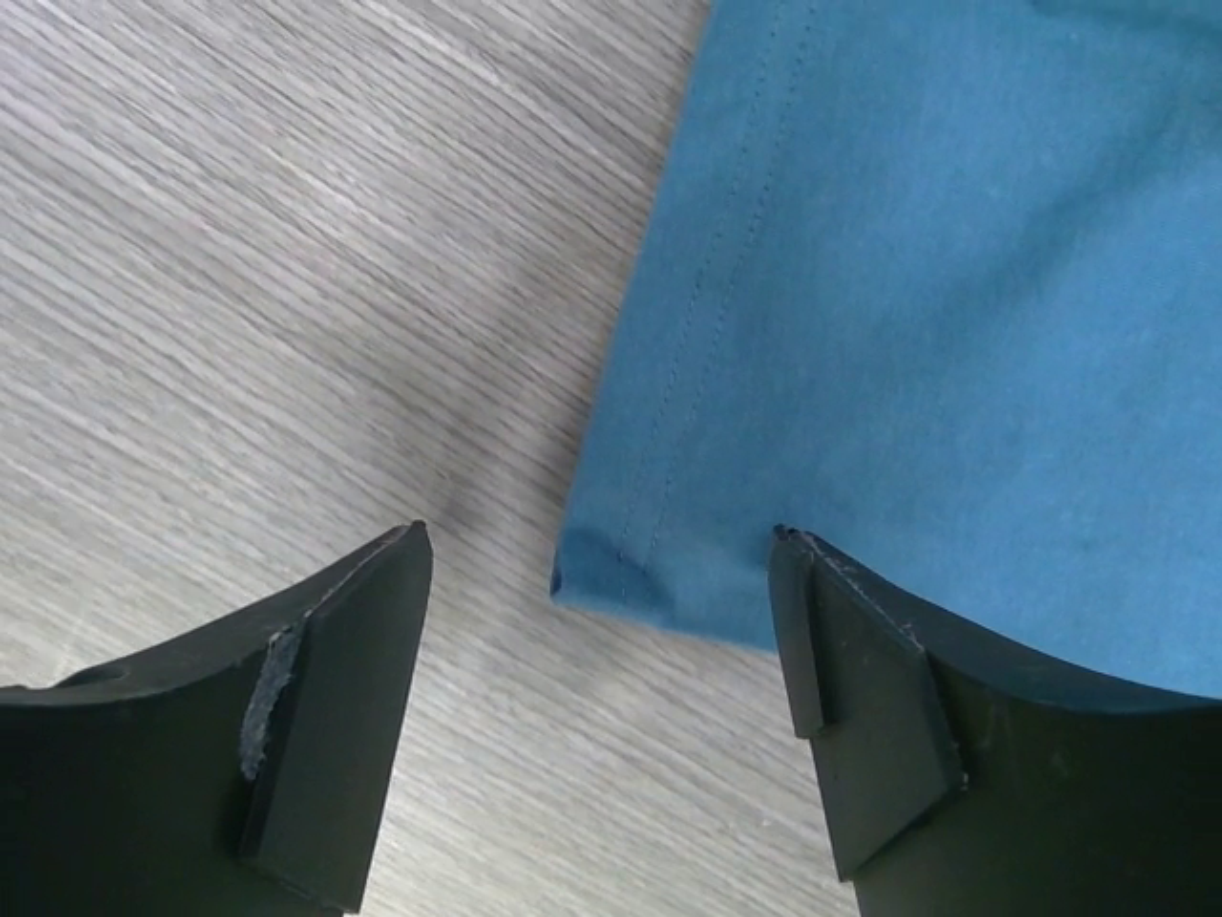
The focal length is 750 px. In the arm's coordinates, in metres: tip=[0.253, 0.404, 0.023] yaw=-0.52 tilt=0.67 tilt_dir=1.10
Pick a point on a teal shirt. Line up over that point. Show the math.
Teal shirt: pixel (631, 575)
Going straight down, the gripper lands at: (601, 540)
Error right in the image: about 0.006 m
Error up in the image: about -0.008 m
Image right, in the arm's axes = (cos(yaw), sin(yaw)) = (cos(-0.52), sin(-0.52)) = (0.868, -0.497)
Image up, in the arm's axes = (-sin(yaw), cos(yaw)) = (0.497, 0.868)
Move = error right * image right + error up * image up = 0.006 * (0.868, -0.497) + (-0.008) * (0.497, 0.868) = (0.001, -0.010) m
Goal = tip + move = (0.253, 0.404) + (0.001, -0.010) = (0.254, 0.394) m
Length of the move = sqrt(0.001^2 + (-0.010)^2) = 0.010 m
Lined up before moving (within 0.02 m)? 0.010 < 0.02, so yes
